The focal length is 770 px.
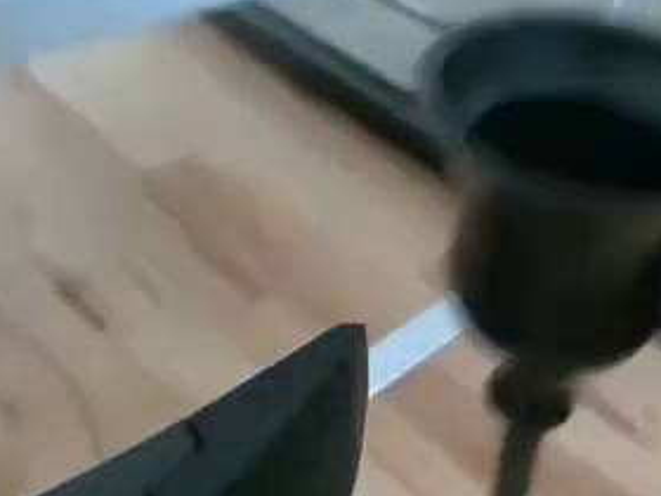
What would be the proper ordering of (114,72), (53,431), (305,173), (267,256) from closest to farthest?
(53,431), (267,256), (305,173), (114,72)

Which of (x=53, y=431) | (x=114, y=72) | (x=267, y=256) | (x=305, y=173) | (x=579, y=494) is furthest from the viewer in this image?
(x=114, y=72)

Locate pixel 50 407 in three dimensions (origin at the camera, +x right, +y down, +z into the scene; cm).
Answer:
(-8.1, 4.8, 25.2)

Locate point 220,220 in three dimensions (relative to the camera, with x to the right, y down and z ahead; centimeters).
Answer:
(-4.1, -1.1, 31.7)

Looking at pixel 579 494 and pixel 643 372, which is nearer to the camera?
pixel 579 494

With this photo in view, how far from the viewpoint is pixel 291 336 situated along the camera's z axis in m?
0.27

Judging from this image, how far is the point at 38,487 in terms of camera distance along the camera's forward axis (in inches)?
9.10

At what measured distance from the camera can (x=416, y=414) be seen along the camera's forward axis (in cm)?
24.3

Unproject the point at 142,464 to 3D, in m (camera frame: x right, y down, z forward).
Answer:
(-0.016, 0.019, 0.071)

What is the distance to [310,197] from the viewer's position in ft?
1.07

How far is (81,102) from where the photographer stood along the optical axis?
38.2 centimetres

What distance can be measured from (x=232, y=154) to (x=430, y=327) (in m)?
0.13

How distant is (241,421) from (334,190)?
25.6 centimetres

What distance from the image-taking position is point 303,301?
11.10 inches

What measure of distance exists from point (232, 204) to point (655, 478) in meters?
0.19

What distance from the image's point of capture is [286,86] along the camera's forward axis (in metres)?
0.40

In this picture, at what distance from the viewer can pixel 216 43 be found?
1.406 ft

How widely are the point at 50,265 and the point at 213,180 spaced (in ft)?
0.23

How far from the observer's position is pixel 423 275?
291 millimetres

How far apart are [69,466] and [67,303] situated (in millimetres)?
66

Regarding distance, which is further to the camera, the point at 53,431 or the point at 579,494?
the point at 53,431

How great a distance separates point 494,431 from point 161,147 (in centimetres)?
19.7

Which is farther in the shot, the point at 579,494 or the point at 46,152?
the point at 46,152
